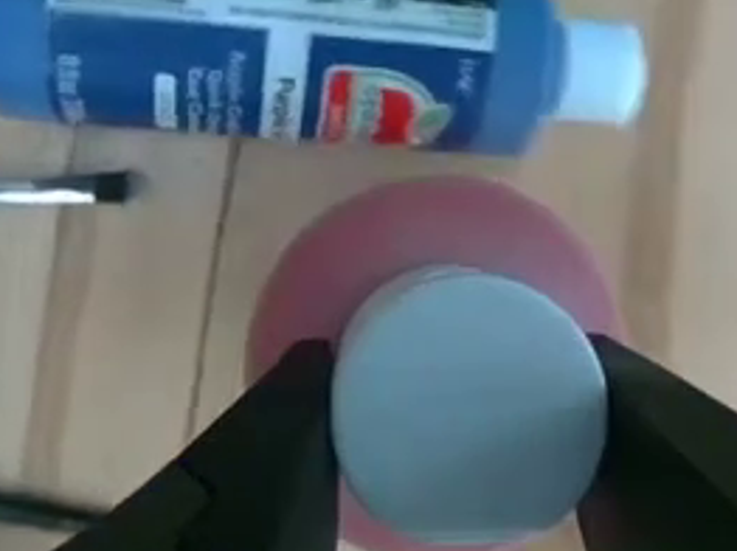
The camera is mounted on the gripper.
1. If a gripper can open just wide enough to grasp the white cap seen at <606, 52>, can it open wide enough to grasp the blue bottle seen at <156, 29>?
no
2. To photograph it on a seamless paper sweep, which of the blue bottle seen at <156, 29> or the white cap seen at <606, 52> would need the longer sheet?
the blue bottle
